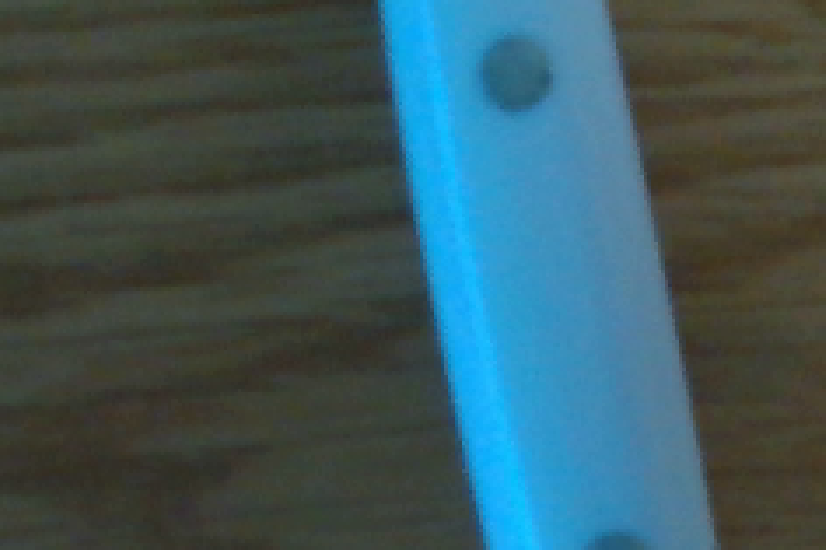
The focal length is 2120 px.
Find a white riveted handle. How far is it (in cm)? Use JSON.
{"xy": [540, 239], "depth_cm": 14.5}
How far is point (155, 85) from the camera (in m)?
0.17
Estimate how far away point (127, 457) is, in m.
0.16
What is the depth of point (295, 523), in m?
0.16
